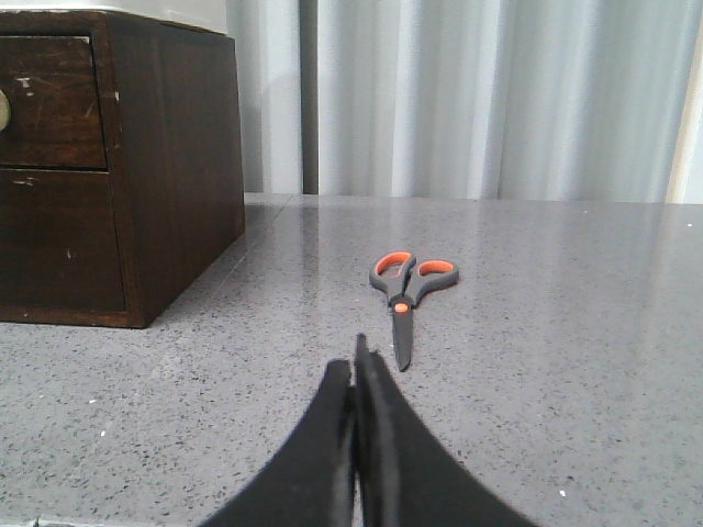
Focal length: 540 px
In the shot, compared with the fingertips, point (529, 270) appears higher.
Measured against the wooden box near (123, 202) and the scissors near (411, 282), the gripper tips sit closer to the wooden box.
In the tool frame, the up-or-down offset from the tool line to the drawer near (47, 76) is 5.4 cm up.
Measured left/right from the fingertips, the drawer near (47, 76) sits 18.5 cm left.
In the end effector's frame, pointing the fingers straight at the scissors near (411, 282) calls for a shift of 4.8 cm right and 11.6 cm down.
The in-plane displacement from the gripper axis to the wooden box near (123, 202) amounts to 15.1 cm left and 2.4 cm down.
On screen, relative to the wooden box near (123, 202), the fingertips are lower.
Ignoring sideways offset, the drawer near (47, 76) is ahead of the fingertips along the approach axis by 24.3 cm.
